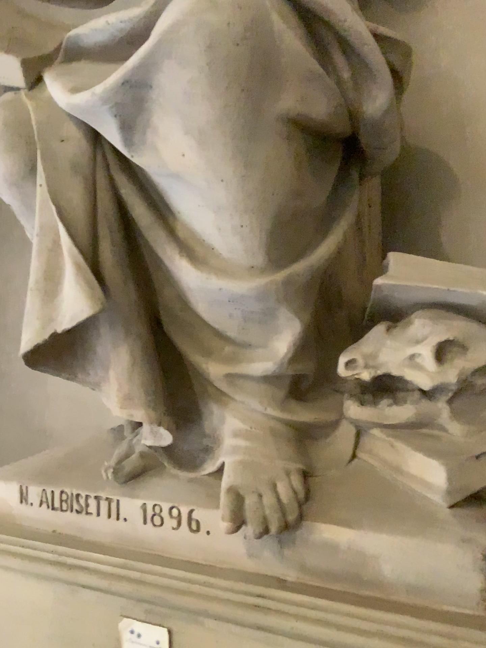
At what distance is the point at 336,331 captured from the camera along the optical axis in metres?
1.50

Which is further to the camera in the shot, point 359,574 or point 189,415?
point 189,415

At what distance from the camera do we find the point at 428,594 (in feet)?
3.44

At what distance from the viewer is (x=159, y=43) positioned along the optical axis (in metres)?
1.00

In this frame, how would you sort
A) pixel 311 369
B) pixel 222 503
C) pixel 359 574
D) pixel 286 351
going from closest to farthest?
pixel 359 574 → pixel 222 503 → pixel 286 351 → pixel 311 369

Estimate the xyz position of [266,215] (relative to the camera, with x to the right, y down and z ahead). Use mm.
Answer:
(46, -225, 1131)

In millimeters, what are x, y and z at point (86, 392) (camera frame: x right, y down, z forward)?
(-744, 331, 2537)

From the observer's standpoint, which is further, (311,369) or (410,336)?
(311,369)

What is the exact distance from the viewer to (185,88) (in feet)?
3.35

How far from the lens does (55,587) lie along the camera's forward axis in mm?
1376

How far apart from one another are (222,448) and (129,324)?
39 cm

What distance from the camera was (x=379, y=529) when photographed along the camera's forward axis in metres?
1.10

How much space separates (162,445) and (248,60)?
0.91 metres

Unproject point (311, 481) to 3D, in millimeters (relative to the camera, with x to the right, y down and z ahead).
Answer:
(159, 376, 1274)

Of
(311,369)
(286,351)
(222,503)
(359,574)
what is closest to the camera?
(359,574)

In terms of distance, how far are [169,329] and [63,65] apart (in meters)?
0.73

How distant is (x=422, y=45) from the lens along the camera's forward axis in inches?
80.0

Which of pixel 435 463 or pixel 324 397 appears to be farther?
pixel 324 397

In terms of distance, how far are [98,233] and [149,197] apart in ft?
0.48

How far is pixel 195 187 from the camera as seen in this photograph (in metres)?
1.13

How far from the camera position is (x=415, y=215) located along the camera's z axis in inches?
79.5

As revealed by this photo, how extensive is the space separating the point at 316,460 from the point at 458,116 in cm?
135

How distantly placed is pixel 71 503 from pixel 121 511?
0.18m
